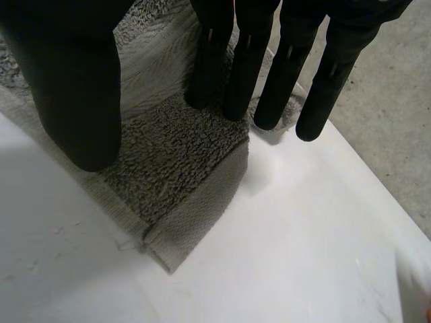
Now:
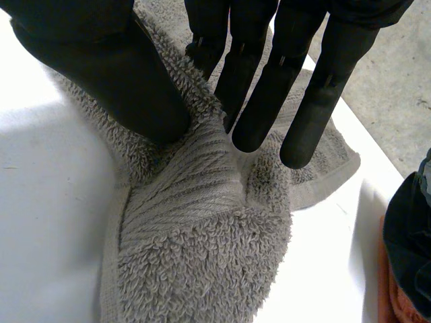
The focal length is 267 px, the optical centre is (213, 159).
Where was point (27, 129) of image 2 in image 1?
out of view
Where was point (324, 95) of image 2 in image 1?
moved
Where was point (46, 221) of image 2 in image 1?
out of view
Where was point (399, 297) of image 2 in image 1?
out of view
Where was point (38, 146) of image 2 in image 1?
out of view
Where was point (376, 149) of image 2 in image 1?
[395, 206]
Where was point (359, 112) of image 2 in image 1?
[372, 162]
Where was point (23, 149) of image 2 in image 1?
out of view
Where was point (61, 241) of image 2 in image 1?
out of view
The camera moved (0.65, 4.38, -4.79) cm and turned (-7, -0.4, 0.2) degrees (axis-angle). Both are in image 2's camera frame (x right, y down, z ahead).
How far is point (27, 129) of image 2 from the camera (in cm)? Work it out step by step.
Same point in image 1: out of view, so can't triangulate
Estimated depth: about 10.4 cm
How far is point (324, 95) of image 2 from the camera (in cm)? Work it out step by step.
Same point in image 1: it moved, so can't triangulate
Estimated depth: about 11.5 cm
